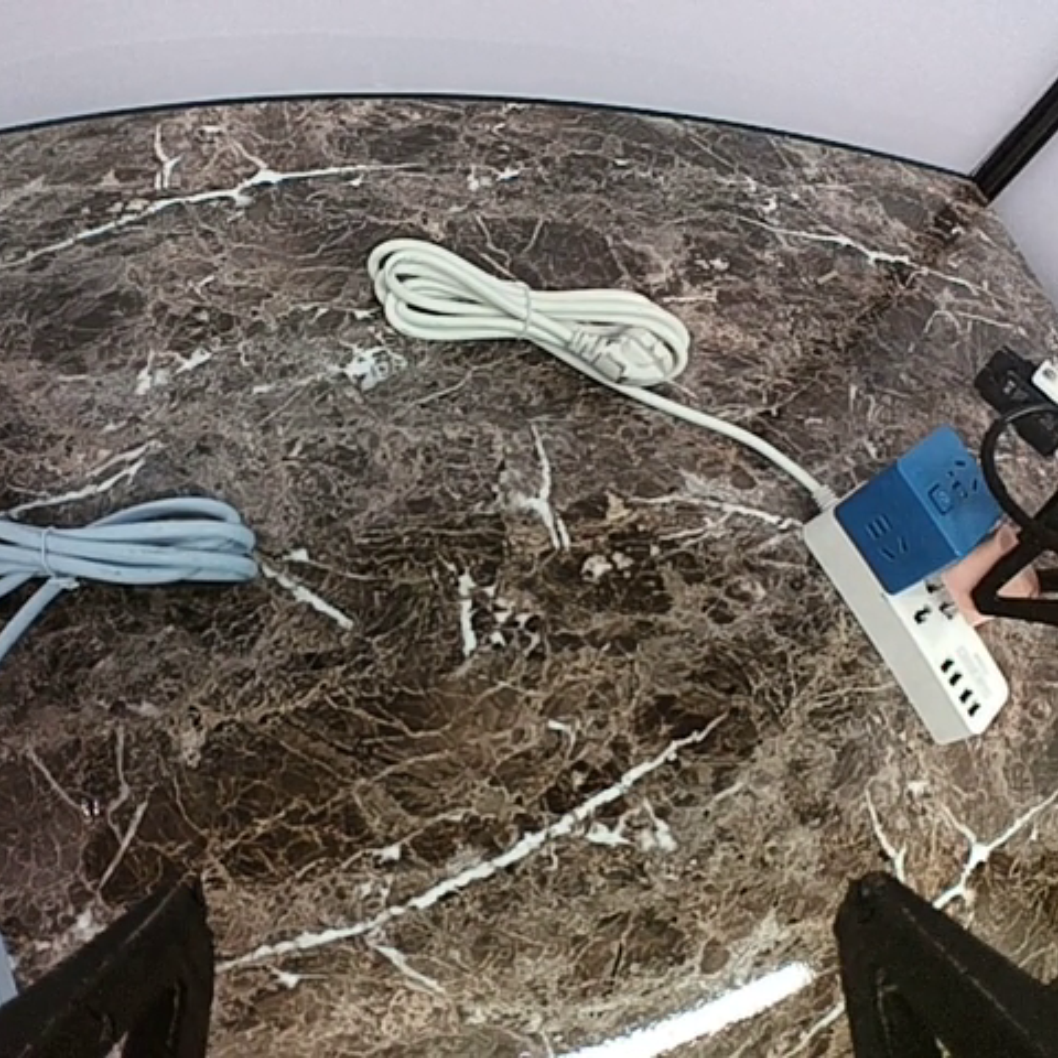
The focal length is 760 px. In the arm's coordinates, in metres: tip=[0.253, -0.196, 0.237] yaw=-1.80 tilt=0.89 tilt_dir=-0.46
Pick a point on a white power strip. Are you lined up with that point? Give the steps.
White power strip: at (929, 644)
Going straight down, the gripper lands at: (386, 882)
Offset right in the picture ≈ 0.284 m
Offset up in the picture ≈ 0.108 m
Picture right, in the arm's axes = (cos(yaw), sin(yaw)) = (cos(-1.80), sin(-1.80)) = (-0.227, -0.974)
Picture up, in the arm's axes = (-sin(yaw), cos(yaw)) = (0.974, -0.227)
Move = offset right × picture right + offset up × picture up = 0.284 × (-0.227, -0.974) + 0.108 × (0.974, -0.227) = (0.041, -0.301) m
New position = tip + move = (0.253, -0.196) + (0.041, -0.301) = (0.294, -0.497) m
Distance to move = √(0.041² + (-0.301)²) = 0.304 m
Lined up (within 0.02 m)? 0.304 ≥ 0.02, so no
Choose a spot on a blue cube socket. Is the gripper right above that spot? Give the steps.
Blue cube socket: at (915, 519)
Going straight down, the gripper lands at: (386, 882)
Offset right in the picture ≈ 0.239 m
Offset up in the picture ≈ 0.156 m
Picture right, in the arm's axes = (cos(yaw), sin(yaw)) = (cos(-1.80), sin(-1.80)) = (-0.227, -0.974)
Picture up, in the arm's axes = (-sin(yaw), cos(yaw)) = (0.974, -0.227)
Move = offset right × picture right + offset up × picture up = 0.239 × (-0.227, -0.974) + 0.156 × (0.974, -0.227) = (0.098, -0.268) m
New position = tip + move = (0.253, -0.196) + (0.098, -0.268) = (0.351, -0.464) m
Distance to move = √(0.098² + (-0.268)²) = 0.285 m
Lined up (within 0.02 m)? 0.285 ≥ 0.02, so no
